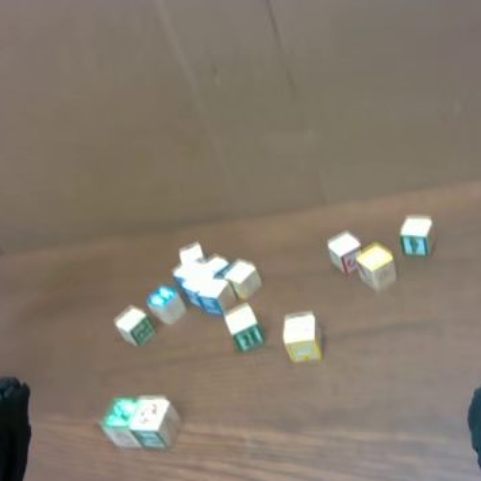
does the cream cube seen at (242, 276) fall within 0.18 metres of gripper tips
Answer yes or no.
No
